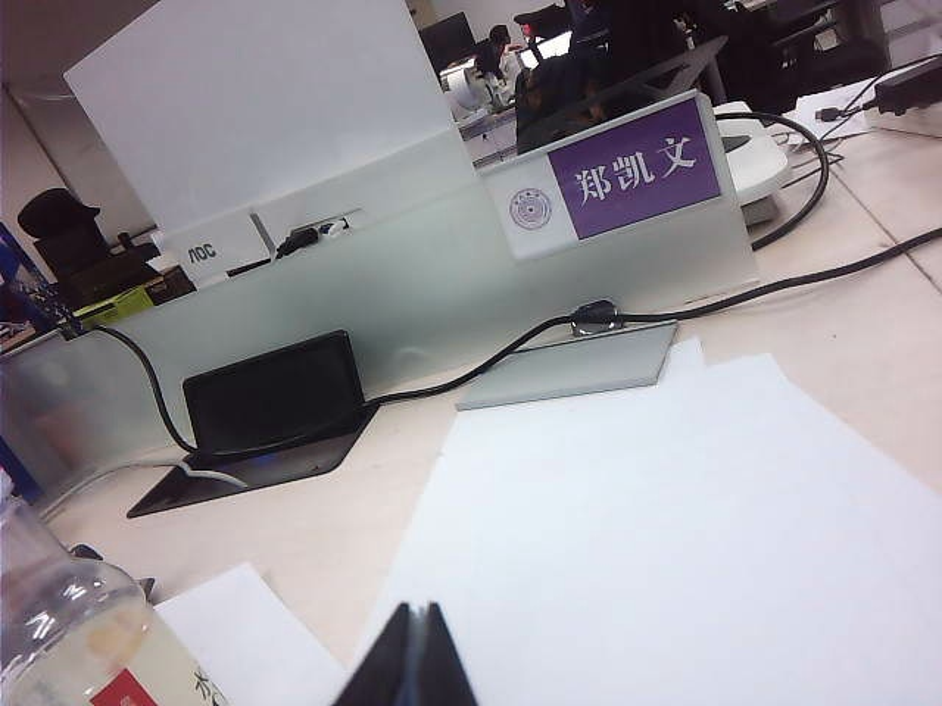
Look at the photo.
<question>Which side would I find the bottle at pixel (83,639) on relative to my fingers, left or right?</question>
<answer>Left.</answer>
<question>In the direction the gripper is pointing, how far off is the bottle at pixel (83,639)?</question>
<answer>90 mm.</answer>
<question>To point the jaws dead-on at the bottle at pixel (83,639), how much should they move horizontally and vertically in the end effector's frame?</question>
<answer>Left 139 mm, down 138 mm.</answer>
